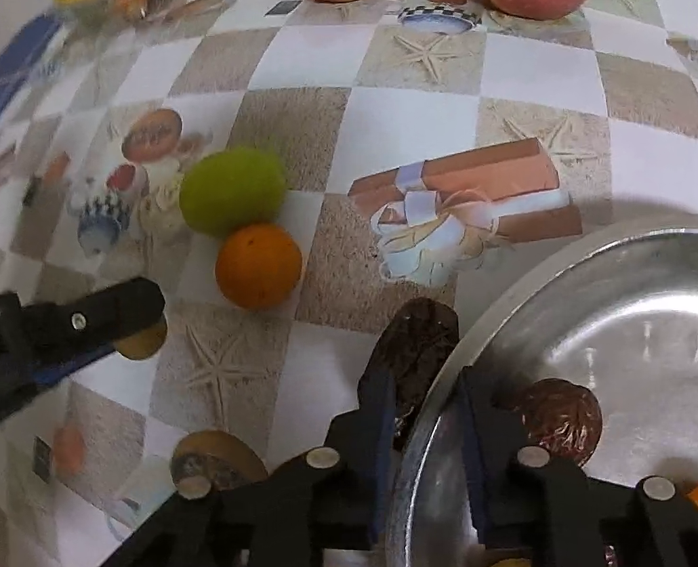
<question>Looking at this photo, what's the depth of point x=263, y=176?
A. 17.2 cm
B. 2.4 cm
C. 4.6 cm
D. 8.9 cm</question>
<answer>A</answer>
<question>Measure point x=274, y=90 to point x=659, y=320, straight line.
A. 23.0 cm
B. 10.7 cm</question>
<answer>A</answer>
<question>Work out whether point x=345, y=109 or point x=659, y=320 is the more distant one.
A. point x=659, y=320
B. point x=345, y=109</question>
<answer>B</answer>
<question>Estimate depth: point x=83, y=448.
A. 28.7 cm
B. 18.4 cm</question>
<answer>B</answer>
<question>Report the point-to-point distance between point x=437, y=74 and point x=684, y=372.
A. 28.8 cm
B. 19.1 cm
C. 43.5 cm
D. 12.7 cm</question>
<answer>B</answer>
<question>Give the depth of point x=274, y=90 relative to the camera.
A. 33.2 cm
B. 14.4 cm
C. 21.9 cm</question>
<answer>C</answer>
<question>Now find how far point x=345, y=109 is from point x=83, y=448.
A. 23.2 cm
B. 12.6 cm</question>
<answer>A</answer>
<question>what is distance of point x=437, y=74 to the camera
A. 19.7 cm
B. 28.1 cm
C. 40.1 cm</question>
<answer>A</answer>
